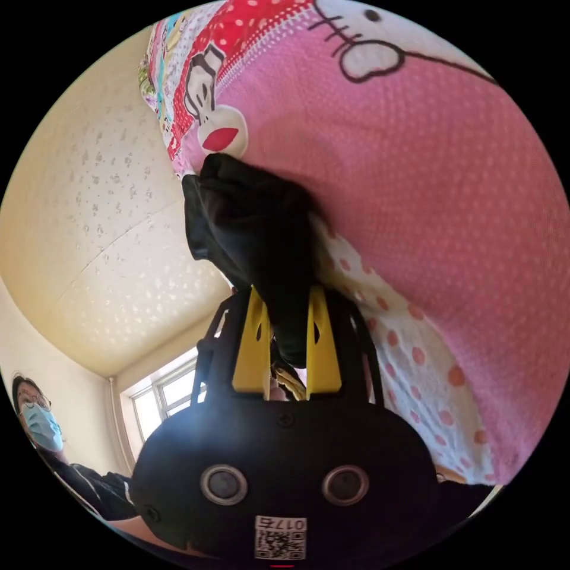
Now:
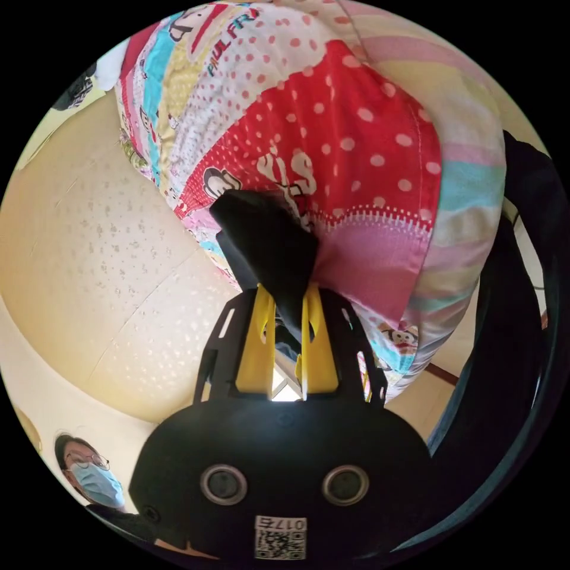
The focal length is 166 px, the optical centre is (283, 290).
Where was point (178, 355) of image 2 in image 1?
[136, 311]
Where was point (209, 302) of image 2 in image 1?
[180, 261]
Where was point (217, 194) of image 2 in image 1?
[203, 111]
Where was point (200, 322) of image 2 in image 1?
[166, 280]
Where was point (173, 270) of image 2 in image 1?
[149, 216]
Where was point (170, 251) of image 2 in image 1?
[151, 194]
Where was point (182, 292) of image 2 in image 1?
[153, 243]
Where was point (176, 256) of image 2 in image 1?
[156, 201]
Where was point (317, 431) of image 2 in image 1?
on the gripper
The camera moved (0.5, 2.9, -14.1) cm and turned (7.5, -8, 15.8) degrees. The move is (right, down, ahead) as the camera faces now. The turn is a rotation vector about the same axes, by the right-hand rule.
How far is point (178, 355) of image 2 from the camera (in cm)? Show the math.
Match in image 1: (136, 311)
Lens distortion: too large to triangulate
Depth ≈ 145.3 cm
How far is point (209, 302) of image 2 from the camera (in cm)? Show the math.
Match in image 1: (180, 261)
Lens distortion: too large to triangulate
Depth ≈ 147.0 cm
